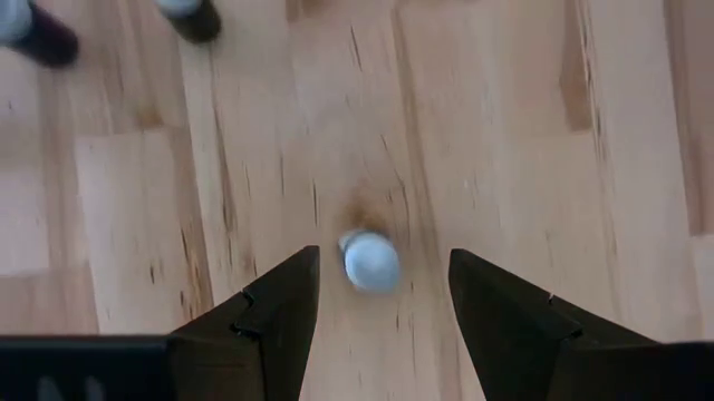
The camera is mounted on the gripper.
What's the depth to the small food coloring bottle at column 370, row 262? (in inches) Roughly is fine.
In this image, the depth of the small food coloring bottle at column 370, row 262 is roughly 4 inches.
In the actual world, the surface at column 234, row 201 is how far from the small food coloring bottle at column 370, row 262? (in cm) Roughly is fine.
The 3D distance between the surface at column 234, row 201 and the small food coloring bottle at column 370, row 262 comes to 7 centimetres.
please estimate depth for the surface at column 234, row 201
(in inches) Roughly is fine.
Measured from the camera, the surface at column 234, row 201 is 6 inches away.
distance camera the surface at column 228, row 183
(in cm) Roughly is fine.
The distance from the camera to the surface at column 228, row 183 is 15 centimetres.
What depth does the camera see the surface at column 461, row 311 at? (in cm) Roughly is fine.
The distance from the camera to the surface at column 461, row 311 is 10 centimetres.
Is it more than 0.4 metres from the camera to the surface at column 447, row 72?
no
